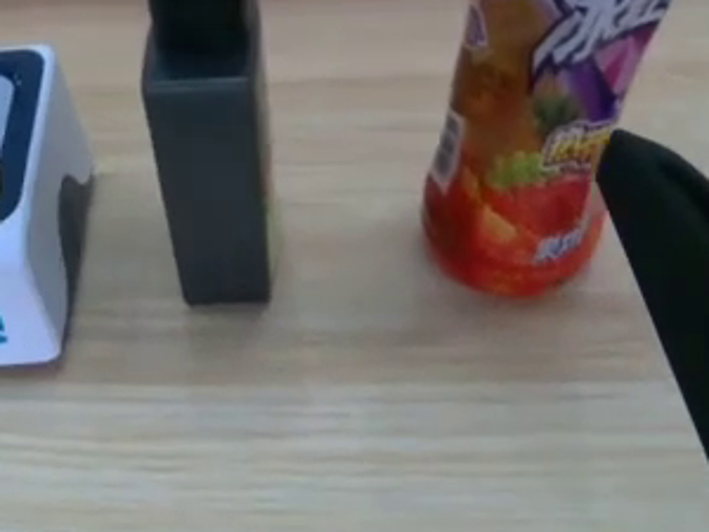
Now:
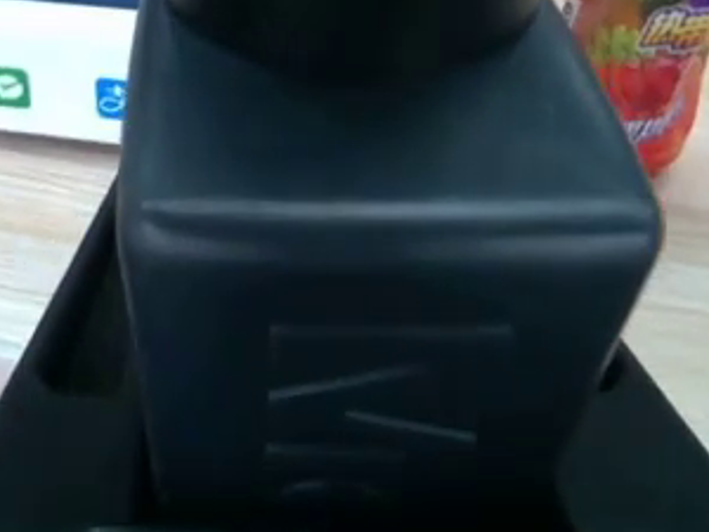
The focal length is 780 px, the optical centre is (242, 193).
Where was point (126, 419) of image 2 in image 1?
on the gripper
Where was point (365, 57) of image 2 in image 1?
moved
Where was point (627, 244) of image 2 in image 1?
on the gripper
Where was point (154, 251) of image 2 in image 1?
on the gripper
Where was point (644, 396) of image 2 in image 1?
on the gripper
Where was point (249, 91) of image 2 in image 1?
moved
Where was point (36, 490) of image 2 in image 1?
on the gripper
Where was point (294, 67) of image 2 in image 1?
moved
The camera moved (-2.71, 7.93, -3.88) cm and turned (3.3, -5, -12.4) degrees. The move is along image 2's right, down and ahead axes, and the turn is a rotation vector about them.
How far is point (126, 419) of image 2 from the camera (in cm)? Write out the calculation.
In image 1: it moves with the camera, so can't triangulate
Estimated depth ≈ 7.7 cm
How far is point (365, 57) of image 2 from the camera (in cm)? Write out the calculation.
In image 1: it moved, so can't triangulate
Estimated depth ≈ 6.1 cm
